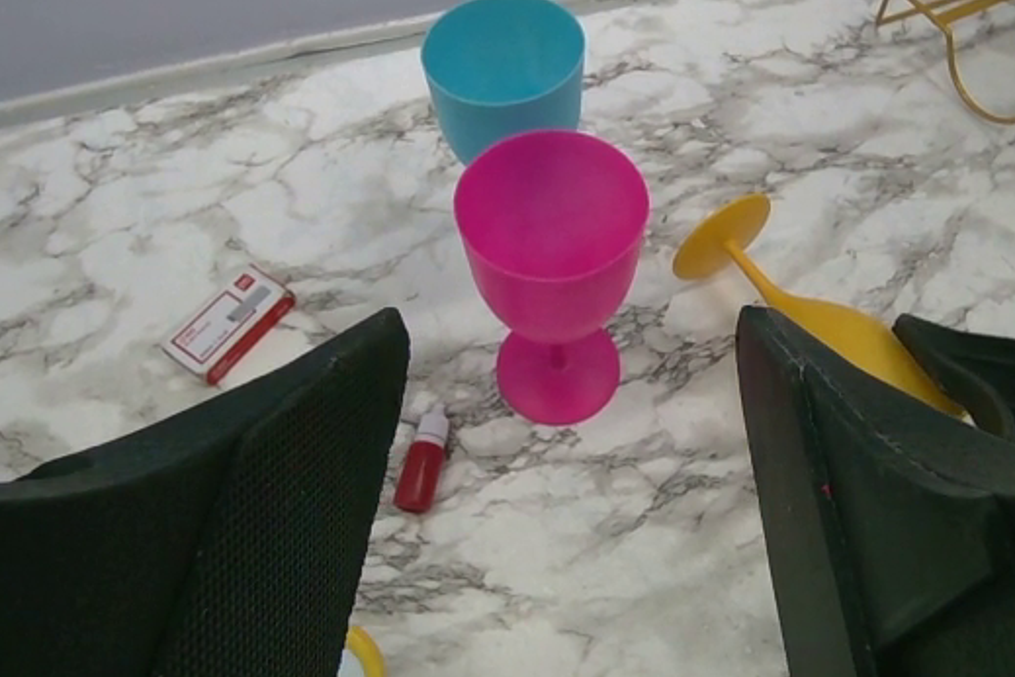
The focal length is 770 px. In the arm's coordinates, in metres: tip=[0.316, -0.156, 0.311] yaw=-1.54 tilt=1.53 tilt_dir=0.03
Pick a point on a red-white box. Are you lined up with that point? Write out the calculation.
Red-white box: pixel (221, 331)
Spot straight below the gripper: (573, 622)
Gap right in the picture ≈ -0.211 m
Gap up in the picture ≈ 0.154 m
Picture right, in the arm's axes = (cos(yaw), sin(yaw)) = (cos(-1.54), sin(-1.54)) = (0.031, -1.000)
Picture up, in the arm's axes = (-sin(yaw), cos(yaw)) = (1.000, 0.031)
Move = gap right × picture right + gap up × picture up = -0.211 × (0.031, -1.000) + 0.154 × (1.000, 0.031) = (0.147, 0.216) m
New position = tip + move = (0.316, -0.156) + (0.147, 0.216) = (0.463, 0.060) m
Distance to move = √(0.147² + 0.216²) = 0.261 m
Lined up (within 0.02 m)? 0.261 ≥ 0.02, so no
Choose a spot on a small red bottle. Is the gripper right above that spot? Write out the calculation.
Small red bottle: pixel (421, 468)
Spot straight below the gripper: (573, 622)
Gap right in the picture ≈ -0.082 m
Gap up in the picture ≈ 0.072 m
Picture right, in the arm's axes = (cos(yaw), sin(yaw)) = (cos(-1.54), sin(-1.54)) = (0.031, -1.000)
Picture up, in the arm's axes = (-sin(yaw), cos(yaw)) = (1.000, 0.031)
Move = gap right × picture right + gap up × picture up = -0.082 × (0.031, -1.000) + 0.072 × (1.000, 0.031) = (0.069, 0.084) m
New position = tip + move = (0.316, -0.156) + (0.069, 0.084) = (0.385, -0.072) m
Distance to move = √(0.069² + 0.084²) = 0.109 m
Lined up (within 0.02 m)? 0.109 ≥ 0.02, so no
